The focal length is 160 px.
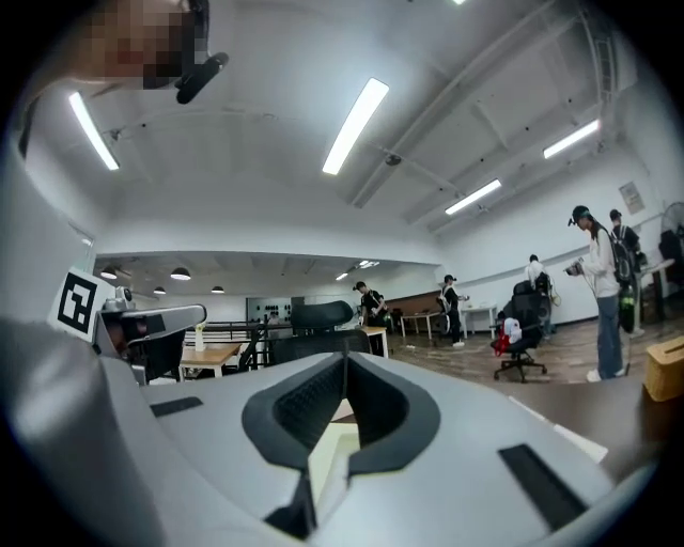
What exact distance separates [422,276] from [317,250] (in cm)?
404.8

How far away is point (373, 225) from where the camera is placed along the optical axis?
359.8 centimetres

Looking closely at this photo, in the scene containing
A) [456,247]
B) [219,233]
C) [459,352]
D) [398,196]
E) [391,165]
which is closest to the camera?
[391,165]

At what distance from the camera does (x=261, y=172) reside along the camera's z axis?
255.8 cm

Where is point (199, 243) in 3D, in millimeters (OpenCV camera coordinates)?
(-2332, -492, 2034)

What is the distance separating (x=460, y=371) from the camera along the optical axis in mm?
1913

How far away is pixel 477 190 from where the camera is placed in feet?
7.248

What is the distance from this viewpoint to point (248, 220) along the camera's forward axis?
245.8 cm

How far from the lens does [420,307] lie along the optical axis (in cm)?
532.3

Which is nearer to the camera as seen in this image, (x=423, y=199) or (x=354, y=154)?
(x=354, y=154)

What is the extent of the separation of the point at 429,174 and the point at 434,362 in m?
3.472

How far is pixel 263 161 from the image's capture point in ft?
7.691

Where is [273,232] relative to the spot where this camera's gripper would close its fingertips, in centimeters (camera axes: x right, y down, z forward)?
(-124.2, -77.1, 249.9)

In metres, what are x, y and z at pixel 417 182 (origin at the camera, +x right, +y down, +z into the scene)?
(1.483, -1.891, 2.901)

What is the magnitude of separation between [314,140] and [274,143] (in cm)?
66.4

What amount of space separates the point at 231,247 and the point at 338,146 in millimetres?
2134

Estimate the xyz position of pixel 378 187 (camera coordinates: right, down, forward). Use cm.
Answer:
(64.9, -167.4, 287.2)

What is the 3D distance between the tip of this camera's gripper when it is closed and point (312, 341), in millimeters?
744

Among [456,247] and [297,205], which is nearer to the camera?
[297,205]

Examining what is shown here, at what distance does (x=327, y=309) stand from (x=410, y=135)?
107.82 inches

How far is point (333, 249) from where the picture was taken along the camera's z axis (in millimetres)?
3028

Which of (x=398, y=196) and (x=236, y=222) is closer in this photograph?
(x=236, y=222)

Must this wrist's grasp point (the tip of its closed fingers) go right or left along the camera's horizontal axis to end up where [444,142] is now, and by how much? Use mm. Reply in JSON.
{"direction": "right", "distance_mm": 1629}

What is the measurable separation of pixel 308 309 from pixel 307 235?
2248 millimetres

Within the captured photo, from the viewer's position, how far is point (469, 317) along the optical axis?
3696 mm

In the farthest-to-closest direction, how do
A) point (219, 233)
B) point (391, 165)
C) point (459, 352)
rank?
point (459, 352), point (219, 233), point (391, 165)

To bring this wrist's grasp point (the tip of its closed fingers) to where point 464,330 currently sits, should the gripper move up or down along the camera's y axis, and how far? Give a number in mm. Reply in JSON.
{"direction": "down", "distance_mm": 1396}
